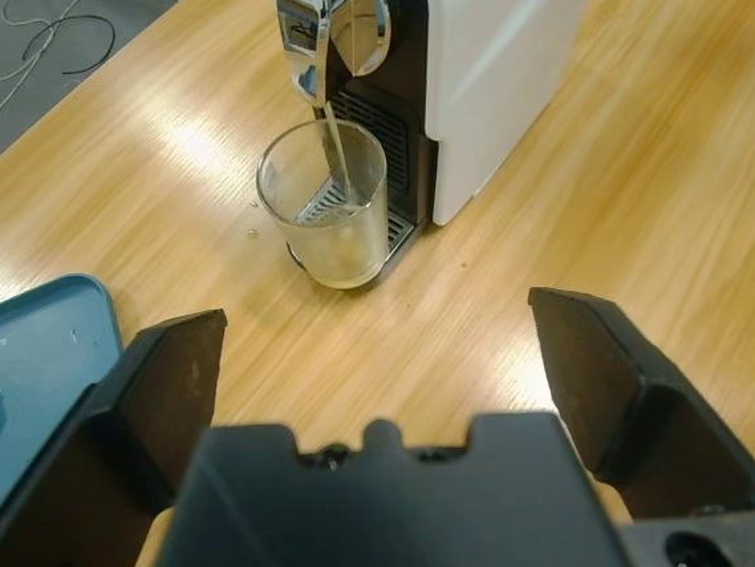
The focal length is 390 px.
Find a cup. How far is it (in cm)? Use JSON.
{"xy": [329, 233], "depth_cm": 23.1}
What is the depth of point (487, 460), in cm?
5.2
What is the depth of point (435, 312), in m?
0.302
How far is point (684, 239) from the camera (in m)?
0.303
